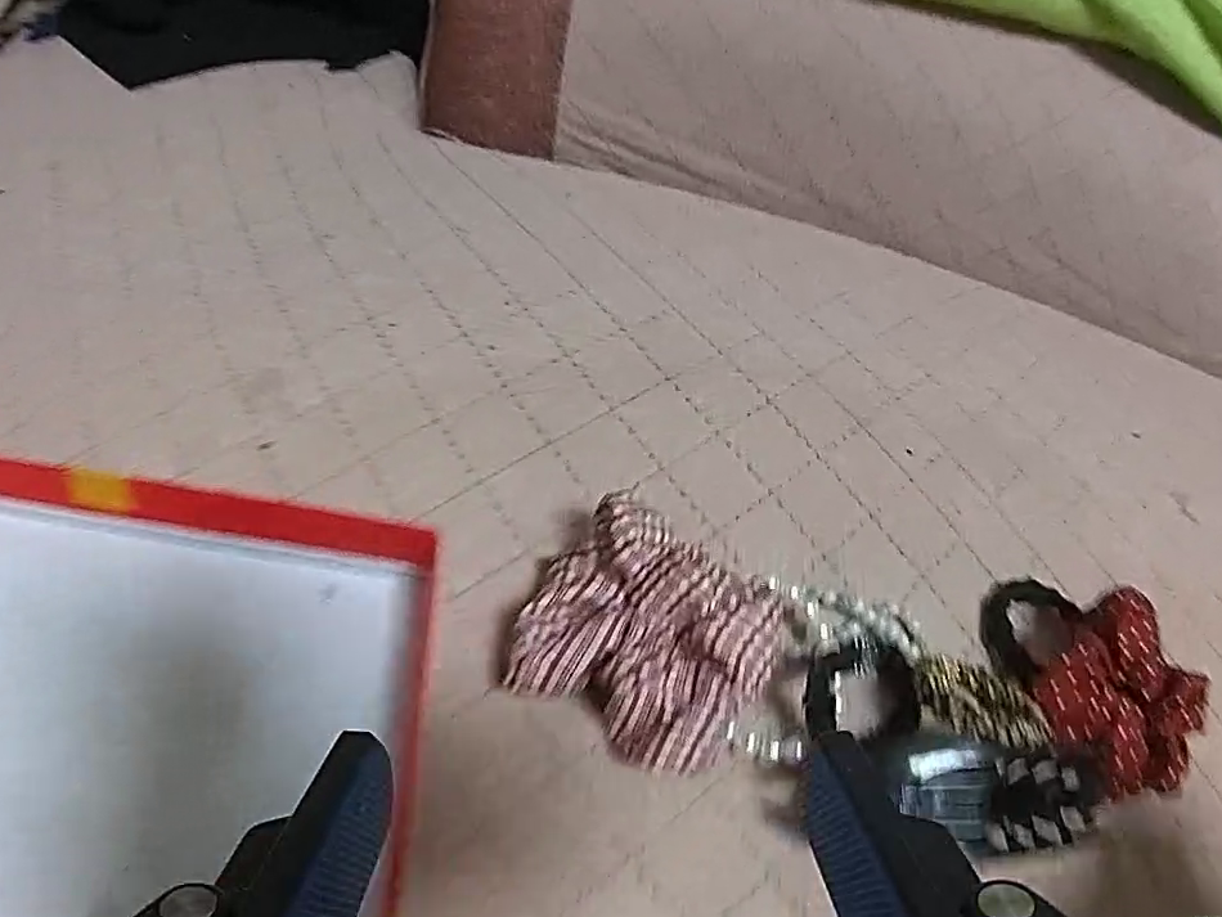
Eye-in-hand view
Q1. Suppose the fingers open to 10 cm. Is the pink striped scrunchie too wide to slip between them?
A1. No.

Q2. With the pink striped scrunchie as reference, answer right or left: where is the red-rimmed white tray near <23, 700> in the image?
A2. left

